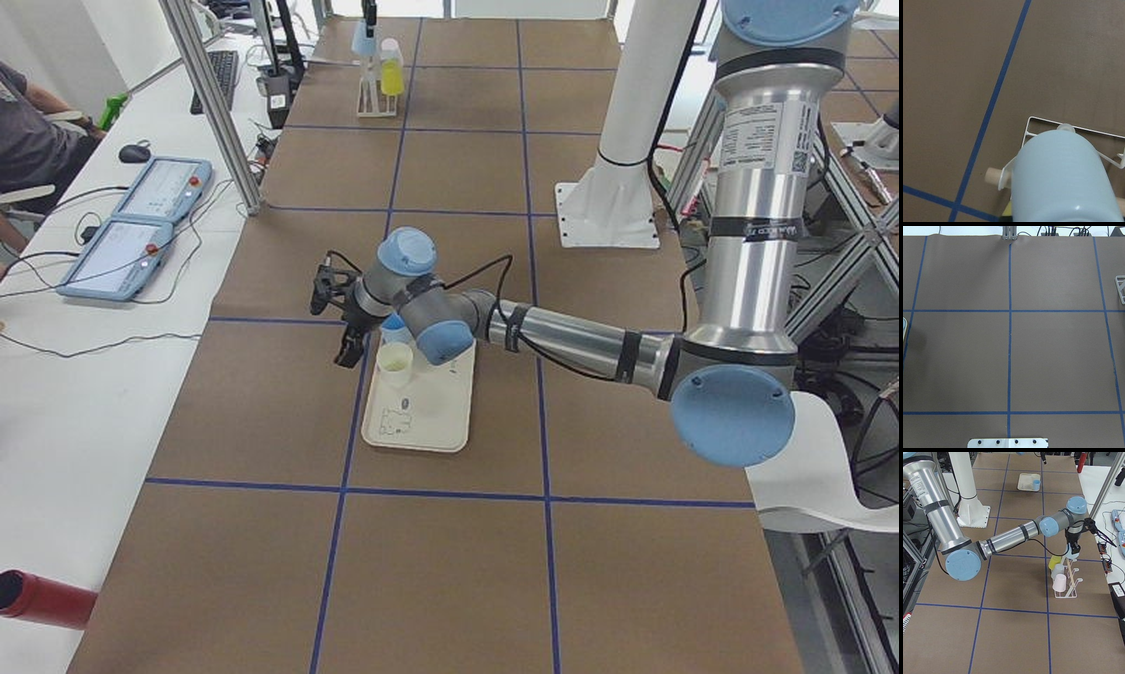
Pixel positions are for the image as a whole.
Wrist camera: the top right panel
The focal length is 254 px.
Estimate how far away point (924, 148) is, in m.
0.402
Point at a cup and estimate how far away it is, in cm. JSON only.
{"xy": [1060, 177], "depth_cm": 13.1}
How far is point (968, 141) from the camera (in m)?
0.402
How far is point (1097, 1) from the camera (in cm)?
43.7
